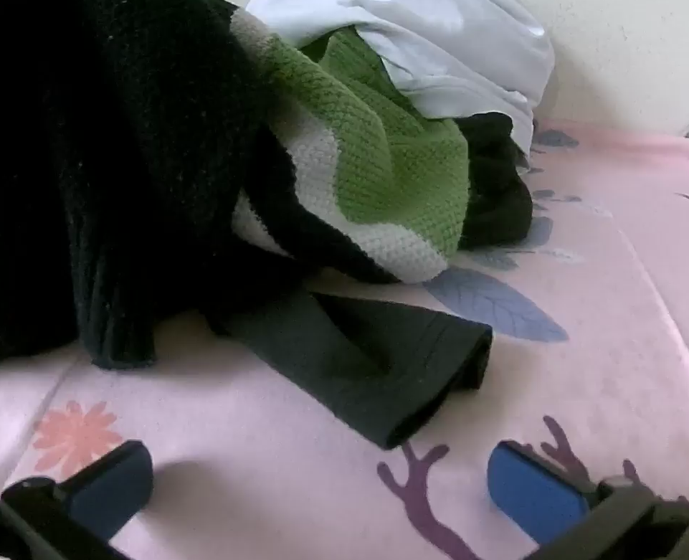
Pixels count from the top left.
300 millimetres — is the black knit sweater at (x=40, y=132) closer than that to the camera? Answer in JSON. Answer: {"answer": true}
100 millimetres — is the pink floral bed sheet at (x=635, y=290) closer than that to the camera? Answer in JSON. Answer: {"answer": false}
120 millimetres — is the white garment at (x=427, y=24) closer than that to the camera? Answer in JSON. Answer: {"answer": false}
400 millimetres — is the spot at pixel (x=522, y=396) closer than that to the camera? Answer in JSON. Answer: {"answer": true}
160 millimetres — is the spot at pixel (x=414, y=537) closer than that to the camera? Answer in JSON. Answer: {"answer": true}
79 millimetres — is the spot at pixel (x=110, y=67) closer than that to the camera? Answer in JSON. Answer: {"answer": false}
